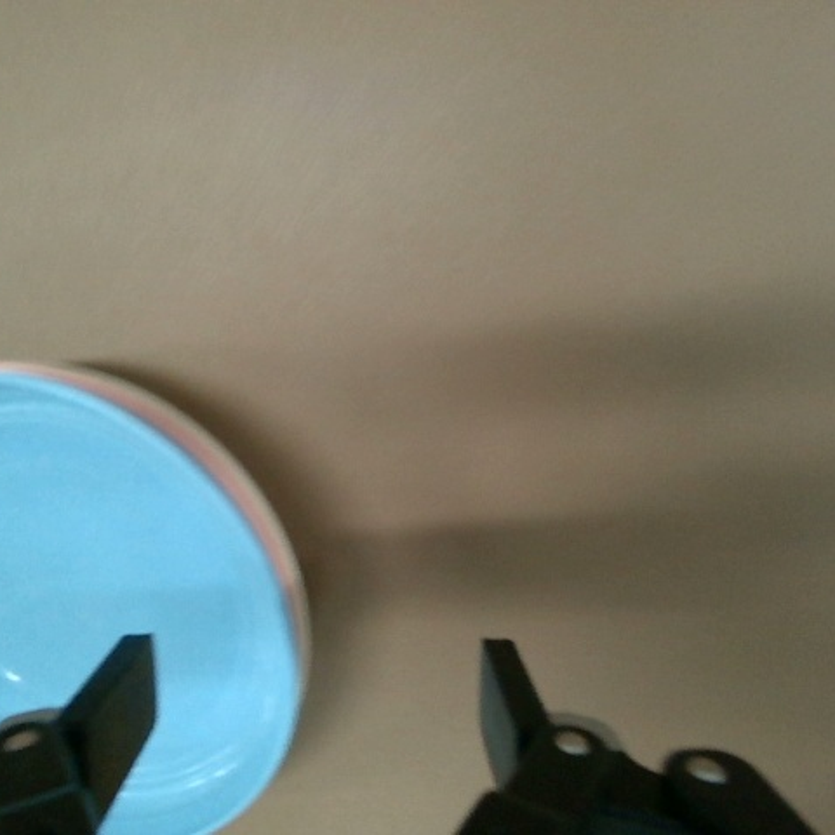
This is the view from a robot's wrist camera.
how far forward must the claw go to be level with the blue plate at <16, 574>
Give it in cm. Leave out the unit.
9.8

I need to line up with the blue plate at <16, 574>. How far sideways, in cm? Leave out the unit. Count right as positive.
-12.6

